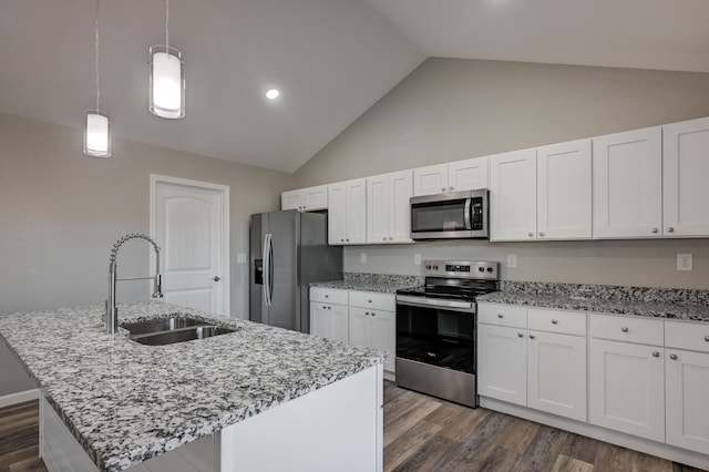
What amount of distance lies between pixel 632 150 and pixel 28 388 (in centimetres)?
498

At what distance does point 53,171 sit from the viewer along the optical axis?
3.14 m

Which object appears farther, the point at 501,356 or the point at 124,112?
the point at 124,112

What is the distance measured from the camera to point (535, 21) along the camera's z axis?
7.94 ft

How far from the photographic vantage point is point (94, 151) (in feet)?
6.45

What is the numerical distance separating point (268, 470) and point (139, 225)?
338cm

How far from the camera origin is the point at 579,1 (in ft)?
6.75

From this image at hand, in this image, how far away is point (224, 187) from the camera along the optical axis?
171 inches

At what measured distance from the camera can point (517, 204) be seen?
9.61ft

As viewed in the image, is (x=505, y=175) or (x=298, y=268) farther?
(x=298, y=268)

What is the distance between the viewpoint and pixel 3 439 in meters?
2.42

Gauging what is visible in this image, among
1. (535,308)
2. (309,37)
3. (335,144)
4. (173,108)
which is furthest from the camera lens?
(335,144)

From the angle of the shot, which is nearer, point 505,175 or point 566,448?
point 566,448

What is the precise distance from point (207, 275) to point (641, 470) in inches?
160

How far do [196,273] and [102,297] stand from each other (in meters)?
0.93

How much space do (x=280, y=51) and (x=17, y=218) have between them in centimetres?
257

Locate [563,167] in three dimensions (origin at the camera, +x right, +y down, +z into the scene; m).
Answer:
(1.55, -0.50, 2.70)

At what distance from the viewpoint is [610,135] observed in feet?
8.24

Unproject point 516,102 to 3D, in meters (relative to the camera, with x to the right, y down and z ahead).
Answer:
(1.45, -1.19, 3.24)

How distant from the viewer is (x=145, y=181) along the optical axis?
146 inches

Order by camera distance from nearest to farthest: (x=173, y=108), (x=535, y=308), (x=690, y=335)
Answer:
1. (x=173, y=108)
2. (x=690, y=335)
3. (x=535, y=308)

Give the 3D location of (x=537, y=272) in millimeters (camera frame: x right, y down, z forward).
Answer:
(1543, 303, 3066)

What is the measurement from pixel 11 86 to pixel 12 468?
8.65ft
